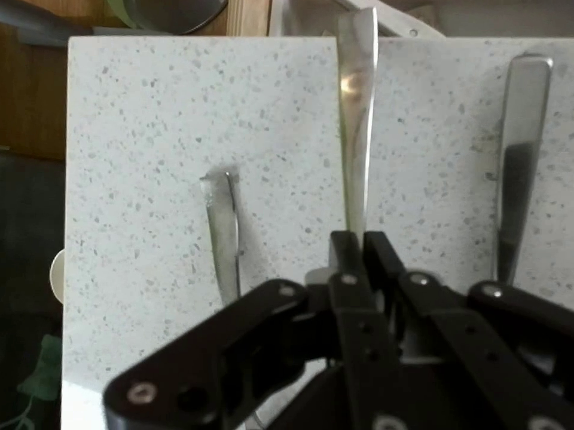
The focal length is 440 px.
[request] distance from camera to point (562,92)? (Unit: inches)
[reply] Around 7.0 inches.
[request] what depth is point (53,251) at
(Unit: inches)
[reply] Around 29.5 inches.
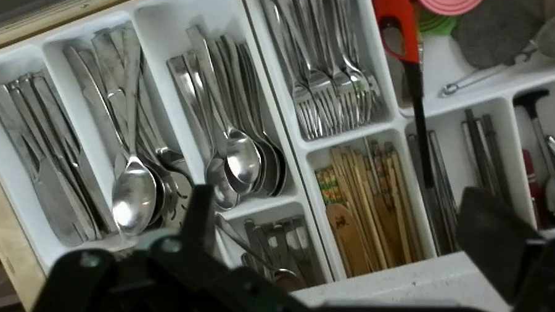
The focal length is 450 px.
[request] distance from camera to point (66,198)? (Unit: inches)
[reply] Around 23.3 inches.
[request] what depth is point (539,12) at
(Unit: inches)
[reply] Around 20.5 inches.
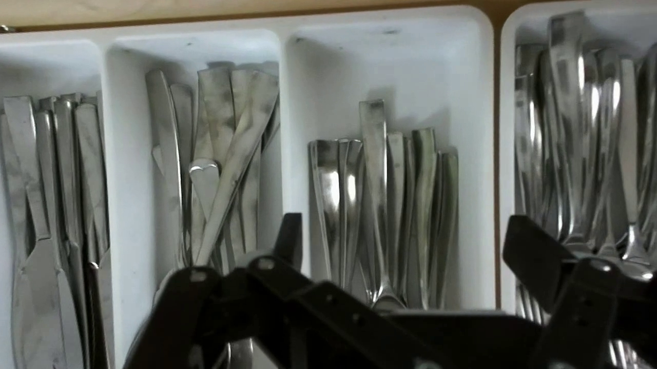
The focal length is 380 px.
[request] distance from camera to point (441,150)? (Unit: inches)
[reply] Around 10.1 inches.
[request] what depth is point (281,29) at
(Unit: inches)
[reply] Around 9.1 inches.
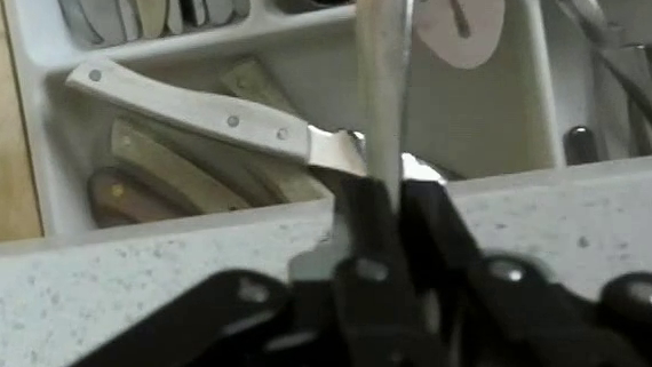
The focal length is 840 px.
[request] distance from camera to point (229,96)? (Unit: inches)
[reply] Around 15.4 inches.
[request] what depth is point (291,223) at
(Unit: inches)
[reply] Around 10.7 inches.
